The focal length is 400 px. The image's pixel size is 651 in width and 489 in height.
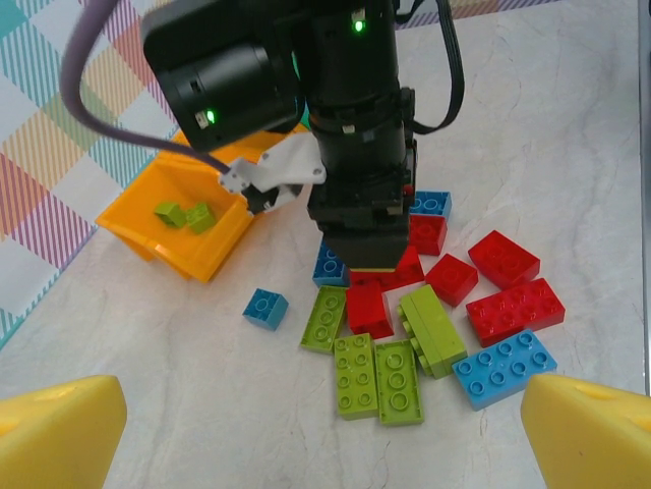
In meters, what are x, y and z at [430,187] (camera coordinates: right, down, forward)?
(0.121, -0.063, 0.435)

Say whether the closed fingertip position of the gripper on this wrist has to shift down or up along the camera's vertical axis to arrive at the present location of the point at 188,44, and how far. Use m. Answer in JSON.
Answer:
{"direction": "up", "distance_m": 0.125}

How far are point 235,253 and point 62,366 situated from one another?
9.91 inches

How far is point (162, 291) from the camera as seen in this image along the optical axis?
0.495 meters

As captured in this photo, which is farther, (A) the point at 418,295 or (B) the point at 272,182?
(A) the point at 418,295

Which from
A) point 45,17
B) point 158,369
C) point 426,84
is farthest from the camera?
point 45,17

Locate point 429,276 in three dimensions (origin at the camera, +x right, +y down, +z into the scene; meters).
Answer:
(0.095, 0.026, 0.344)

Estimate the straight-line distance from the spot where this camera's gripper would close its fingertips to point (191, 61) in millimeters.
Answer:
159

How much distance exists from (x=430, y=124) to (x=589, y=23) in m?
0.243

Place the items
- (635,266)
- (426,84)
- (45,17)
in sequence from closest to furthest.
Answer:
(635,266)
(426,84)
(45,17)

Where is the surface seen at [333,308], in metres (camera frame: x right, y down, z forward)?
(0.013, 0.058, 0.375)

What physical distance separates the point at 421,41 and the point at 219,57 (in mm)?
547

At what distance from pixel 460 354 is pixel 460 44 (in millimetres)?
486

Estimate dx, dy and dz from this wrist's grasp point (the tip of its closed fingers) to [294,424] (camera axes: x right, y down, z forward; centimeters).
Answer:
(-2.2, 11.4, 24.0)

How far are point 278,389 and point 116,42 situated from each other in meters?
0.667

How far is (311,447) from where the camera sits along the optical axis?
0.316 metres

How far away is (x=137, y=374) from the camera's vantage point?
0.429 metres

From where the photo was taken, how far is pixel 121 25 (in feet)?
2.278

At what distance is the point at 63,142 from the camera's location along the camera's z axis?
62.8cm

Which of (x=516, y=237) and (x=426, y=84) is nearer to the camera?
(x=516, y=237)

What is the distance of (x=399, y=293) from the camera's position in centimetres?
37.0

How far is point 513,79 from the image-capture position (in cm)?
49.1

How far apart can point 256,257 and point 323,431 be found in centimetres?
21.6

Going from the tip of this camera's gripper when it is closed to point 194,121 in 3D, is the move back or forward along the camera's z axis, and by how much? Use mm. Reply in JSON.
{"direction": "forward", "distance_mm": 97}

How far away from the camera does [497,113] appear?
46.6 centimetres

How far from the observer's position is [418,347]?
0.307 metres

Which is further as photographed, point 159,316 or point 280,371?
point 159,316
